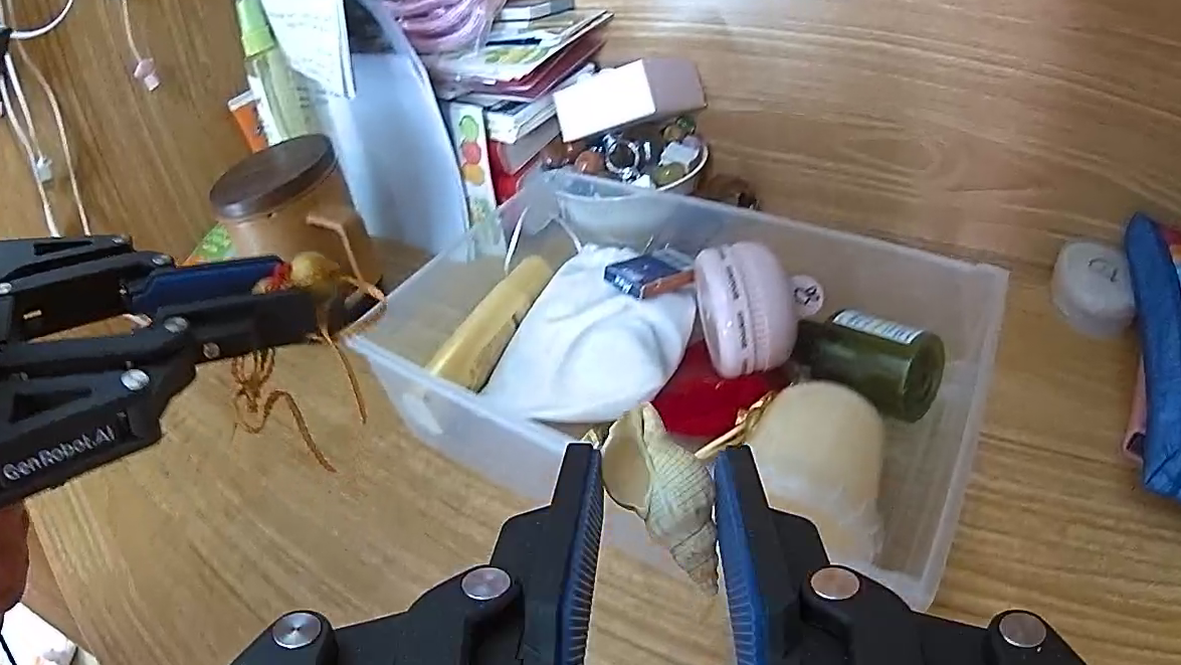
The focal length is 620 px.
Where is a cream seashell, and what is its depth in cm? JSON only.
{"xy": [647, 469], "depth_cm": 11.9}
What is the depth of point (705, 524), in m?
0.113
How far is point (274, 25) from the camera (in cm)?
34.8
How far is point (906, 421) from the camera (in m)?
0.255
